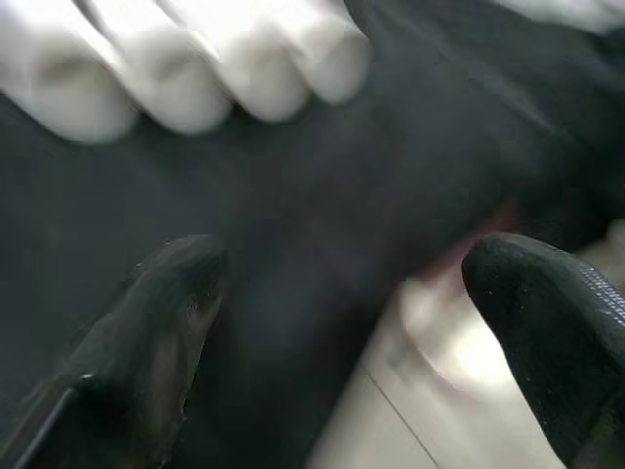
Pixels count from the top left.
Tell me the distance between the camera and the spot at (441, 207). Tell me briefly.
Around 8.8 in.

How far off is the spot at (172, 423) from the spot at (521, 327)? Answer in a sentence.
My estimate is 2.7 in.

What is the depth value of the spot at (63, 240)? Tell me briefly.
Close to 6.0 in.

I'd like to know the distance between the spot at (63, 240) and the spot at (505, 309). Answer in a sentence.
I get 6.1 in.

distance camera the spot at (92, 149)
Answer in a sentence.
It's roughly 7.0 in from the lens.

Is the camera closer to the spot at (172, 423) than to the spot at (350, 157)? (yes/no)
Yes

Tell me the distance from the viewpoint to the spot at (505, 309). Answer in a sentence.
That's 3.3 in.

